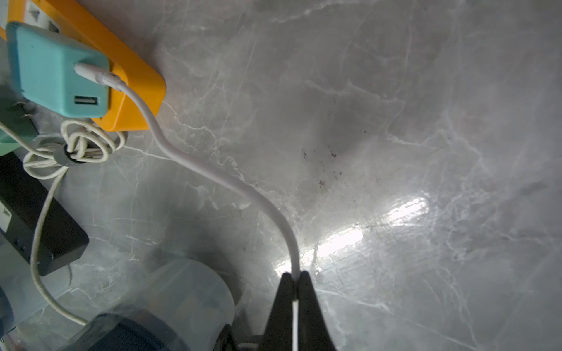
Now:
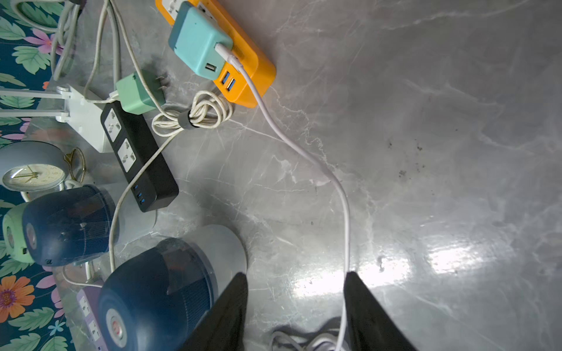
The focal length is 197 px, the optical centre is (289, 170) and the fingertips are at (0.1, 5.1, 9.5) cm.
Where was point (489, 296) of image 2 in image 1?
[417, 287]
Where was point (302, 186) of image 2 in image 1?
[226, 212]
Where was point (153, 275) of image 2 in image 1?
out of view
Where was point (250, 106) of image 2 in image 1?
[143, 129]
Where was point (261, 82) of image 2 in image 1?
[150, 98]
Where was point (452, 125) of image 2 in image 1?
[360, 126]
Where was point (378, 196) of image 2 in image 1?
[303, 211]
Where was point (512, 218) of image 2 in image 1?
[426, 213]
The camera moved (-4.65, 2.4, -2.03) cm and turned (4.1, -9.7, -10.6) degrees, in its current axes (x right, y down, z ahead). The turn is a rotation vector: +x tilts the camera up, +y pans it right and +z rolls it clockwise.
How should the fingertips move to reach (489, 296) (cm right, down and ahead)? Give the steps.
Match in image 1: (417, 287)
Lens distortion: small
With the camera's turn undone = (417, 287) rotated by (-4.1, 9.7, 10.6) degrees = (449, 354)
Shift in y = 354 - 296 = 58 px
Pixels from centre = 354 - 170 = 184 px
Depth = (focal length * move down - pixels from centre * move ahead) / shift = (197 * 2.4 - 184 * (-2.03)) / 58 = (472.8 - (-373.52)) / 58 = 846.32 / 58 = 14.6 cm
Right of the camera: about 14.8 cm
Down from the camera: about 8.8 cm
From the fingertips = (right, down, depth) - fingertips = (14.8, 8.8, 14.6) - (0.1, 5.1, 9.5) = (14.7, 3.7, 5.1) cm
Is that point where the fingertips would close? no
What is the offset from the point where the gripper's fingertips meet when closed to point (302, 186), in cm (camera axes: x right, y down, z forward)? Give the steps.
Match in image 1: (226, 212)
Lens distortion: small
With the camera's turn undone = (226, 212) rotated by (-4.1, 9.7, 10.6) degrees = (253, 216)
Shift in x = 253 - 302 = -49 px
Pixels from centre = 253 - 289 = -36 px
Depth = (focal length * move right - pixels from centre * move ahead) / shift = (197 * (-4.65) - (-36) * (-2.03)) / (-49) = (-916.05 - 73.08) / (-49) = -989.13 / (-49) = 20.2 cm
Right of the camera: about 1.4 cm
Down from the camera: about 1.5 cm
From the fingertips = (right, down, depth) - fingertips = (1.4, 1.5, 20.2) - (0.1, 5.1, 9.5) = (1.3, -3.6, 10.7) cm
Is that point where the fingertips would close? no
